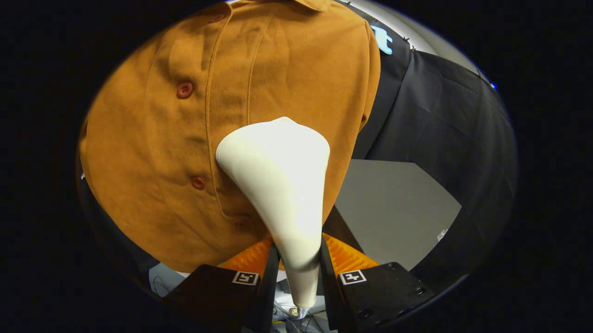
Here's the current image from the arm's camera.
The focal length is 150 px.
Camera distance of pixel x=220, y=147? 11.2 cm
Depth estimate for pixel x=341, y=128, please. 14.8 cm
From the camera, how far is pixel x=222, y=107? 10.0 cm
